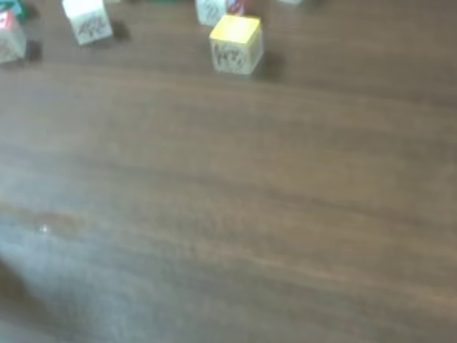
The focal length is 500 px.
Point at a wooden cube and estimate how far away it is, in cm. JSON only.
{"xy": [235, 40], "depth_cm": 35.8}
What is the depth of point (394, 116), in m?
0.333
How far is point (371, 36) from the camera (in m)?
0.392
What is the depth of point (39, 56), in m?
0.425
